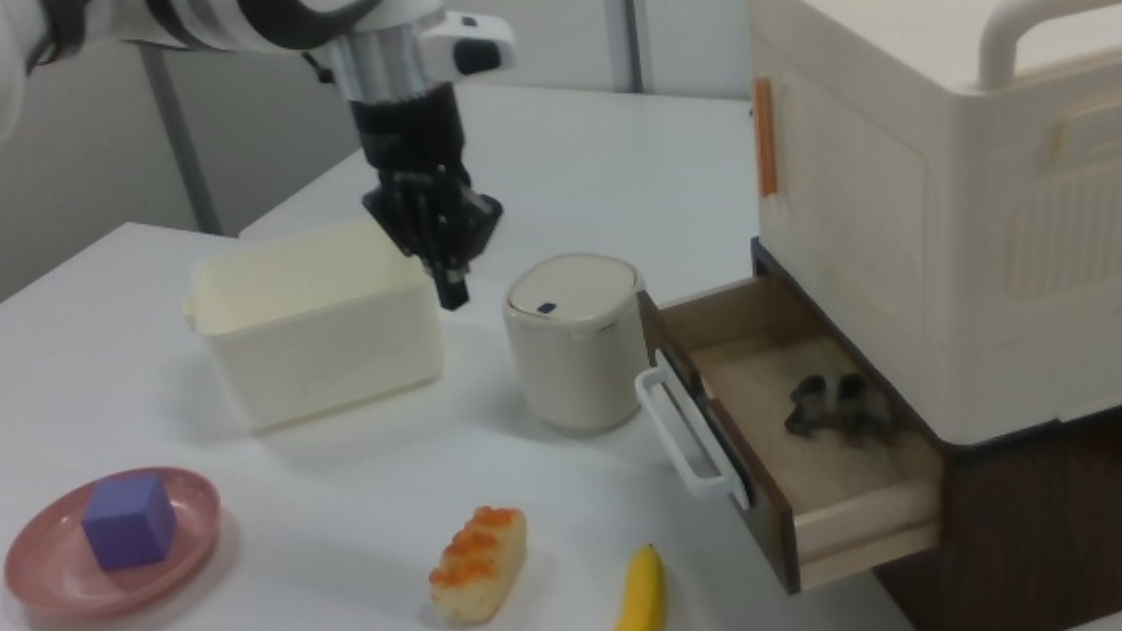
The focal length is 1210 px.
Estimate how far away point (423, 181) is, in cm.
87.9
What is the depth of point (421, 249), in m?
0.918
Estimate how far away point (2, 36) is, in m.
0.576
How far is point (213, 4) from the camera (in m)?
0.718
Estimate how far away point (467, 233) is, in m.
0.876
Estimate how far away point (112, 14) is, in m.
0.750
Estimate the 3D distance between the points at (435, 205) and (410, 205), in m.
0.025
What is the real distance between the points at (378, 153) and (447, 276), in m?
0.116
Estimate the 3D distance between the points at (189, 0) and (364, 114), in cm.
14.7
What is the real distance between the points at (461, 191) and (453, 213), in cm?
2.1
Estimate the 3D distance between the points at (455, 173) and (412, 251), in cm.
8.9
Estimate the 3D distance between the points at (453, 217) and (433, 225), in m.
0.016
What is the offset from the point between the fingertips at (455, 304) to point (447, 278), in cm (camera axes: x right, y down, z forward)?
-0.3, -1.9, -2.3
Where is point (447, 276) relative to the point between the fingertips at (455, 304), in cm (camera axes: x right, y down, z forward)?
-0.3, -2.0, -2.3
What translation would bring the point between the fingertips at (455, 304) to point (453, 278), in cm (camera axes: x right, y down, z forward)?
0.2, -1.9, -2.6
